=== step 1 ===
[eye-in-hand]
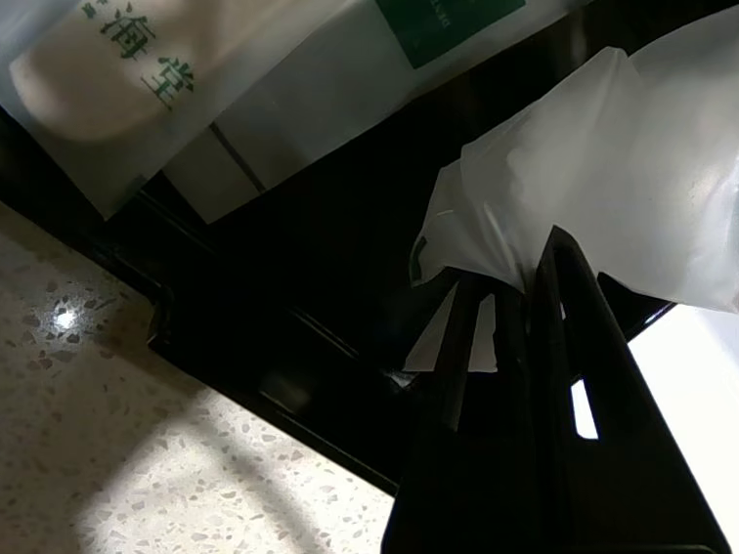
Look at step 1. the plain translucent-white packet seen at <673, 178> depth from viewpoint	123 millimetres
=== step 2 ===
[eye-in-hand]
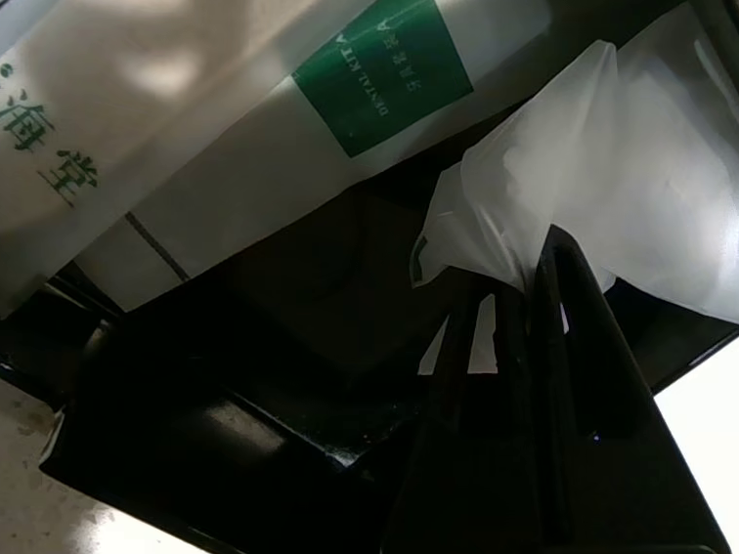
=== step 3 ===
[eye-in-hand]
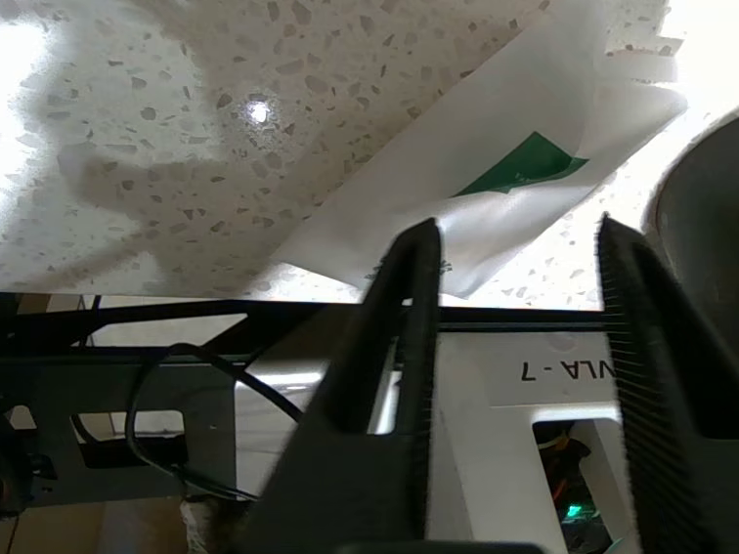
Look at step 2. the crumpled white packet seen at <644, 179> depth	120 millimetres
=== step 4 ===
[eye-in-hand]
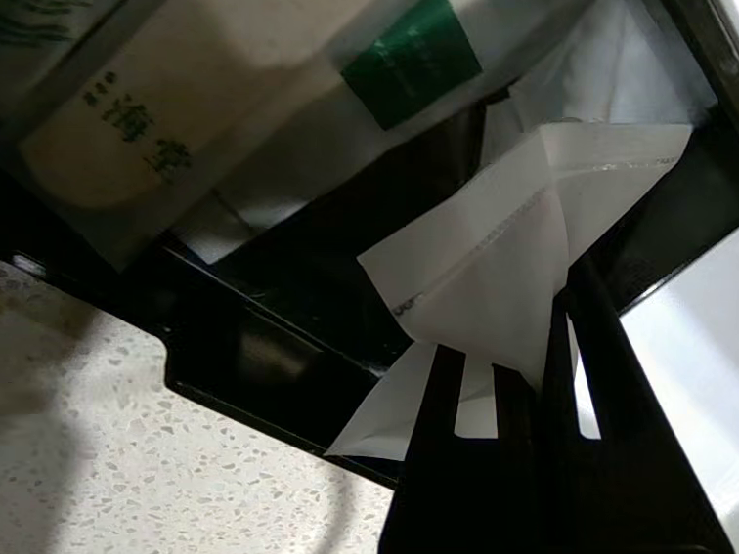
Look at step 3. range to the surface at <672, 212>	170 millimetres
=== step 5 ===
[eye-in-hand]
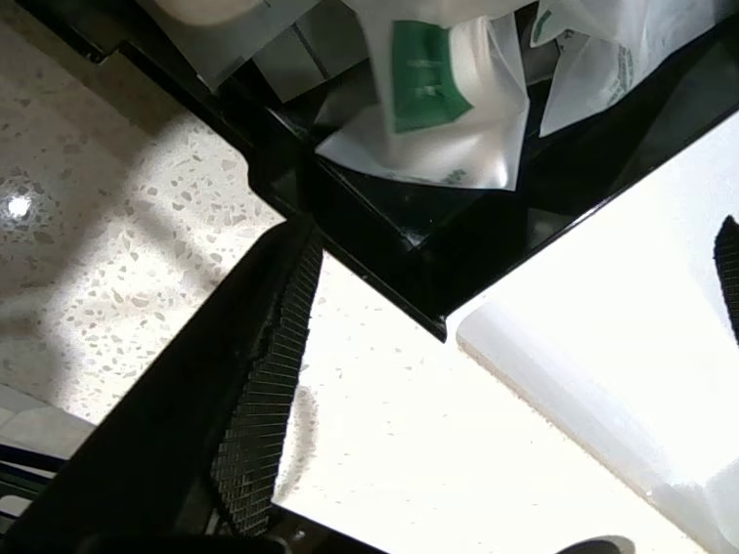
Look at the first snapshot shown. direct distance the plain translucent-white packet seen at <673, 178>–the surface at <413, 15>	63 millimetres
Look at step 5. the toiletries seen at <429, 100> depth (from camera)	181 millimetres
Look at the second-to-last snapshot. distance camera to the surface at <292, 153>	158 millimetres
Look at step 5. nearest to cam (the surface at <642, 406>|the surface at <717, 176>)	the surface at <717, 176>
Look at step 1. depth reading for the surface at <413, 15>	130 millimetres
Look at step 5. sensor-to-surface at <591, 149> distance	211 millimetres
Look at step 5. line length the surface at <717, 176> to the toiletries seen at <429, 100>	335 millimetres
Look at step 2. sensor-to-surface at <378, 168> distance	134 millimetres
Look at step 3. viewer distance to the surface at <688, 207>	162 millimetres
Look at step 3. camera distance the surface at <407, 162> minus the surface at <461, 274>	-33 millimetres
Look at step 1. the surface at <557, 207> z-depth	124 millimetres
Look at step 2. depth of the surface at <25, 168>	122 millimetres
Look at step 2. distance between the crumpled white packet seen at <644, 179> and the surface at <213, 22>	84 millimetres
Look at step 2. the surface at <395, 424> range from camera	183 millimetres
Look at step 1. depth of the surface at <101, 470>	208 millimetres
